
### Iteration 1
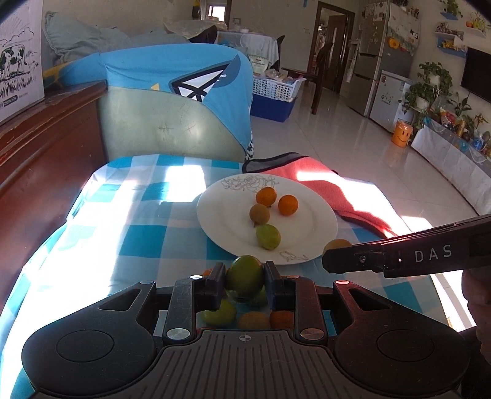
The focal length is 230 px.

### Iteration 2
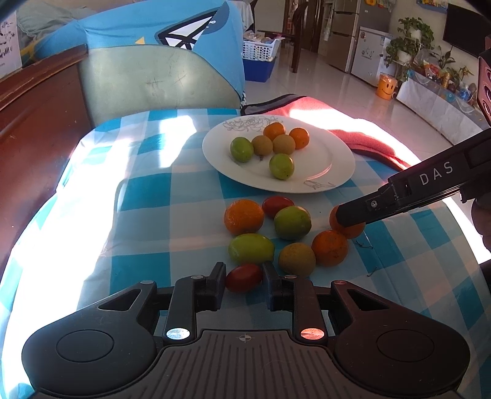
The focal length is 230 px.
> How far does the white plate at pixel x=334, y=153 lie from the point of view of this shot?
29.6 centimetres
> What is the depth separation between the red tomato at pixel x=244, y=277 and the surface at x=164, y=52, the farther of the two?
16.9 centimetres
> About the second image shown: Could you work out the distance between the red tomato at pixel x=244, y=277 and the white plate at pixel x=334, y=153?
23.3 centimetres
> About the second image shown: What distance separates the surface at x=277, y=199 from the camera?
21.5 centimetres
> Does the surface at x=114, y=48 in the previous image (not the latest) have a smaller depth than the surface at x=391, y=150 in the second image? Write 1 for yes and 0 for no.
0
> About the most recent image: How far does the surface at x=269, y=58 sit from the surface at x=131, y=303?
183.4 centimetres
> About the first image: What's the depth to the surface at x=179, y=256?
26.4 centimetres
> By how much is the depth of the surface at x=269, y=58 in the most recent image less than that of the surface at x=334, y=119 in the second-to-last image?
75.3 centimetres
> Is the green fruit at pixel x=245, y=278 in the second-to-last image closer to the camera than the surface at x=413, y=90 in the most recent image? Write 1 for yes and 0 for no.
1
